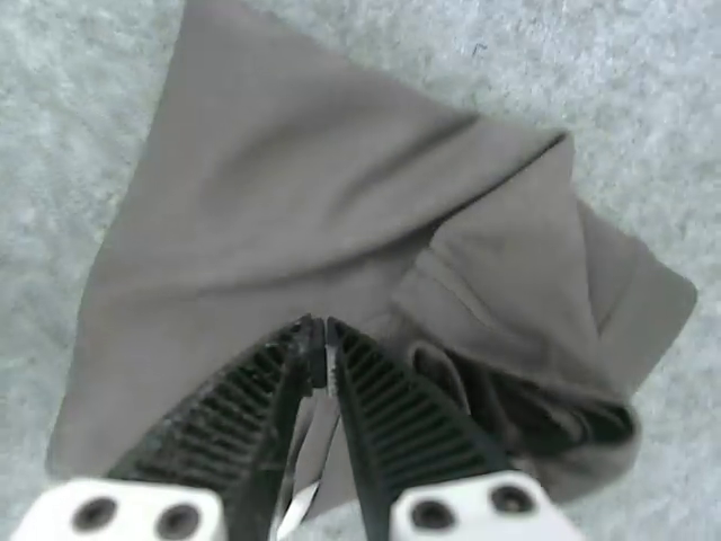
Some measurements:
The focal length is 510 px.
estimated 3D distance, point <187, 121> to point <474, 49> (m) = 0.083
spatial distance point <30, 176> to point <394, 114> (m) = 0.111
point <615, 130> depth from viewpoint (m) = 0.155
point <30, 176> depth value (m) = 0.155
dist point <605, 165> to point <615, 130> (m) = 0.011
camera depth of point <474, 49> (m) = 0.146
